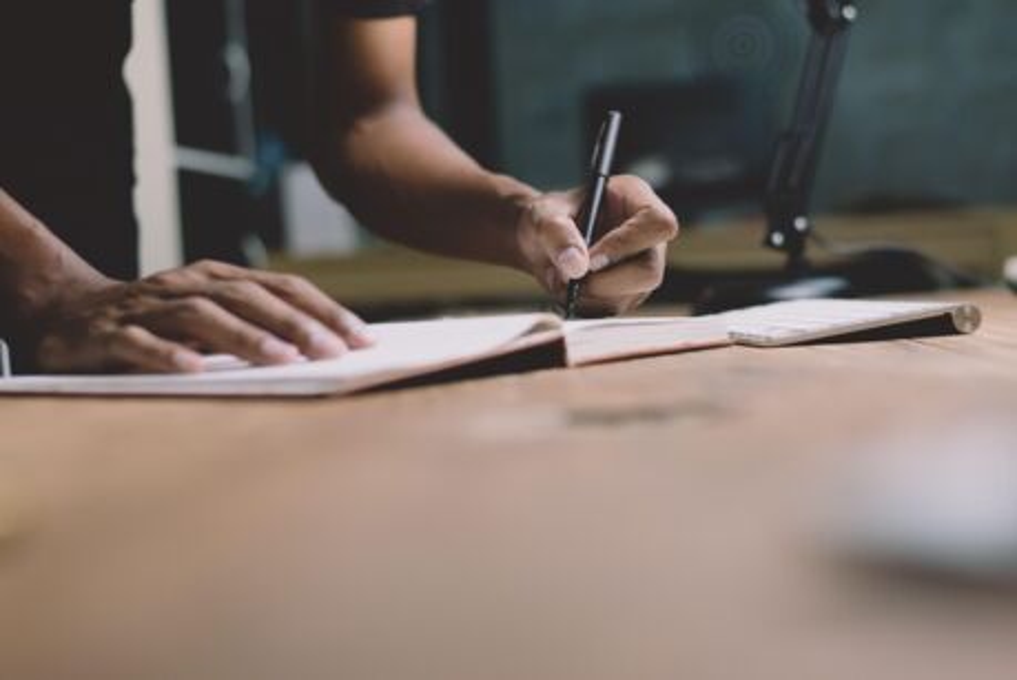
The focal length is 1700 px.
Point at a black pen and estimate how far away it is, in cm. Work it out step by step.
Position in the image: (594, 193)
Edge pixels: (568, 317), (614, 111)
Apparent size = sqrt((614 - 568)^2 + (317 - 111)^2) = 211 px
Actual size: about 13.3 cm
Distance from the camera = focal length * actual size / apparent size = 1700 * 13.3 / 211 = 107.2 cm
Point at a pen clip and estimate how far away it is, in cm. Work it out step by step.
Position in the image: (605, 145)
Edge pixels: (599, 176), (614, 111)
Apparent size = sqrt((614 - 599)^2 + (176 - 111)^2) = 67 px
Actual size: about 4.2 cm
Distance from the camera = focal length * actual size / apparent size = 1700 * 4.2 / 67 = 106.6 cm
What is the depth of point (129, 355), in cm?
84.1
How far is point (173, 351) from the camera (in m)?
0.832
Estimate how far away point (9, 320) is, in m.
0.953
